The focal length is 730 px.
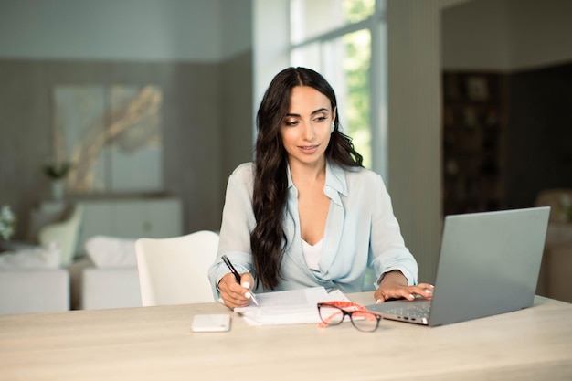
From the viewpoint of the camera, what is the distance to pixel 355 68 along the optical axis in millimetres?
7559

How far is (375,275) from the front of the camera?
229 cm

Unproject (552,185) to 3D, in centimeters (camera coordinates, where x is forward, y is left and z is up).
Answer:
(707, -257, 5)

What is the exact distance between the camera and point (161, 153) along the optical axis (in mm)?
10305

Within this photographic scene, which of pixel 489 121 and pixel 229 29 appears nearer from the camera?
pixel 489 121

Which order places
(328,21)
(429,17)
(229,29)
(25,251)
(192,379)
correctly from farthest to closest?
1. (229,29)
2. (328,21)
3. (429,17)
4. (25,251)
5. (192,379)

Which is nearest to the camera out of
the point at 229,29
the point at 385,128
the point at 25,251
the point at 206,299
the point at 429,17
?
the point at 206,299

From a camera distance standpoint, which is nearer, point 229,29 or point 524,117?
point 524,117

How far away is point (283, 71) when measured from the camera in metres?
2.26

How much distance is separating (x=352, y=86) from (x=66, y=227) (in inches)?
127

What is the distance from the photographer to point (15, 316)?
69.3 inches

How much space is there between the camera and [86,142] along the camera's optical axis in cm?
992

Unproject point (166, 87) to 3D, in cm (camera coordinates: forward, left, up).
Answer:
(1027, 167, 145)

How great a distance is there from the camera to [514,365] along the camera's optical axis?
1.35m

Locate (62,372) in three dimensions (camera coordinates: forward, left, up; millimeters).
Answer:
(1307, 399, -325)

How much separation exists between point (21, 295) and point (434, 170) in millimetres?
3046

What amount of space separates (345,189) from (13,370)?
1.23m

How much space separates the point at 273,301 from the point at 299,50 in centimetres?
737

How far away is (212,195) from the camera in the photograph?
10477mm

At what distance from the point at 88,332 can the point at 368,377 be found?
2.19ft

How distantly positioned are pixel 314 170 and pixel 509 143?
5.11 m

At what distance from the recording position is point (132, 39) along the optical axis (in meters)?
10.0
